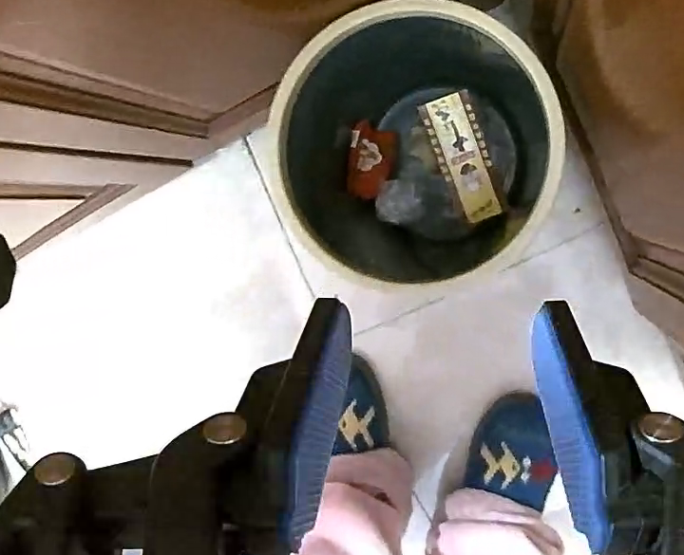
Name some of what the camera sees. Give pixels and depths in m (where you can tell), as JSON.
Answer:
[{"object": "yellow patterned box", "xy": [463, 153]}, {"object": "round cream-rimmed trash bin", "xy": [301, 210]}, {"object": "grey crumpled wad", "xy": [401, 200], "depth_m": 0.598}, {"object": "red wrapper", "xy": [368, 160], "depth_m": 0.591}]

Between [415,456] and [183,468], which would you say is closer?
[183,468]

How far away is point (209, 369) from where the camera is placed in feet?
2.46

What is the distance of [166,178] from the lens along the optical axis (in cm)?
72.3

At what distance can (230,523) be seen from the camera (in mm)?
75

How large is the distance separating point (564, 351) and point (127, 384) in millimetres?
789

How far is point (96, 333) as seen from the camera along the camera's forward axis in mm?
799

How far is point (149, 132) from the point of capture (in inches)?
23.29

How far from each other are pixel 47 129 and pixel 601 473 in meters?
0.52

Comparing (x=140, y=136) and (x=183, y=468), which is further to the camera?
(x=140, y=136)

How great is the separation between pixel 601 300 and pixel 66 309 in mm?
719

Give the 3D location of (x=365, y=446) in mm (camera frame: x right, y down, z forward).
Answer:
(21, 186, 631)

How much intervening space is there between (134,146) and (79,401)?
1.449 feet

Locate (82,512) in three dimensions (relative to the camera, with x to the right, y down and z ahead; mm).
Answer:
(-38, 35, 75)

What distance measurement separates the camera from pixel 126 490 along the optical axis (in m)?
0.08

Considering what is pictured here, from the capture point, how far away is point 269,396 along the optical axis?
0.10 m

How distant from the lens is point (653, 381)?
0.58 m

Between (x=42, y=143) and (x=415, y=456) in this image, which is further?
(x=415, y=456)
